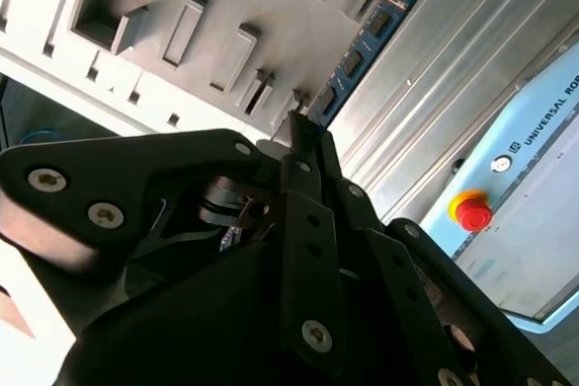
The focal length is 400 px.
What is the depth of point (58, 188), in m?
0.07
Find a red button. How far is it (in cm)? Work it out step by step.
Position in the image: (473, 212)
Endpoints: (466, 199), (481, 229)
Size in the image = √((481 - 466)² + (229 - 199)²) = 34 px
True size ≈ 3.0 cm
Distance = focal length · true size / size in the image = 400 · 3.0 / 34 = 35.3 cm
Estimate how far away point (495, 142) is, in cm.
33.6
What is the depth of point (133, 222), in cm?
7.5
